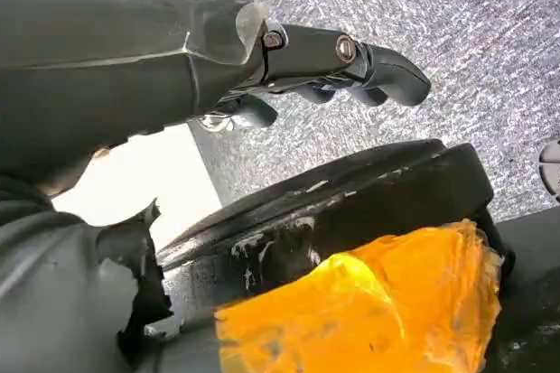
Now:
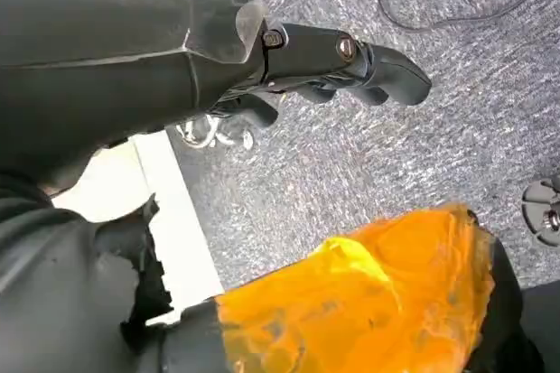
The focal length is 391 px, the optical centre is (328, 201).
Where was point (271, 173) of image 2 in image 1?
[288, 153]
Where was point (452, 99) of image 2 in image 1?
[464, 63]
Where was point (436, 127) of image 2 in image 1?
[449, 93]
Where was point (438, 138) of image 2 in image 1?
[452, 104]
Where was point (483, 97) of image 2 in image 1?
[496, 59]
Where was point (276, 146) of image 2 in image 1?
[292, 125]
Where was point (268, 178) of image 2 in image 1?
[285, 157]
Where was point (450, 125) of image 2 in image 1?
[463, 90]
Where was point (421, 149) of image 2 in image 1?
[435, 117]
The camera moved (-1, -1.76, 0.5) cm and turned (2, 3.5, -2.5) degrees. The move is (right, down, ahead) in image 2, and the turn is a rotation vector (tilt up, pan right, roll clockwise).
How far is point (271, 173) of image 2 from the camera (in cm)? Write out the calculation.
Same point in image 1: (288, 153)
Lens distortion: small
Corrected for the turn = (288, 153) rotated by (-2, -3.5, 2.5) degrees = (266, 164)
Shift in y = 164 - 173 = -9 px, too small to triangulate
Depth by eye ≈ 71.7 cm
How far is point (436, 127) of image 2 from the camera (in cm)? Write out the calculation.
Same point in image 1: (449, 93)
Lens distortion: small
Corrected for the turn = (449, 93) rotated by (-2, -3.5, 2.5) degrees = (427, 114)
Shift in y = 114 - 127 = -13 px
Pixels from centre = 114 - 201 = -87 px
Depth = (focal length * move down - pixels from centre * move ahead) / shift = (391 * (-1.76) - (-87) * 0.5) / (-13) = (-688.16 - (-43.5)) / (-13) = -644.66 / (-13) = 49.6 cm
